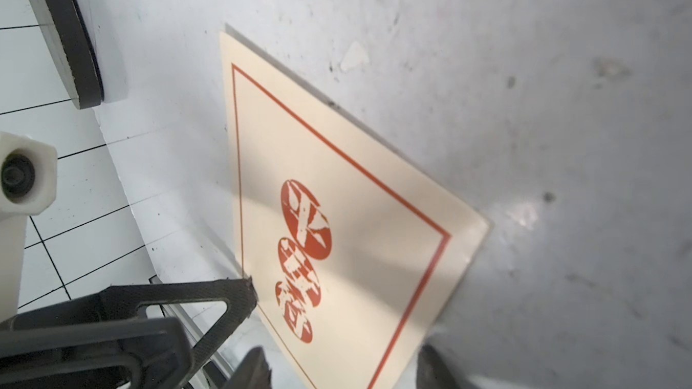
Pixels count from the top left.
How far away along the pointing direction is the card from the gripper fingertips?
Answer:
Along the gripper's pointing direction, the card lies ahead of the fingertips by 16 mm.
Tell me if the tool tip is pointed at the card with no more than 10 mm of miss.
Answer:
Nope.
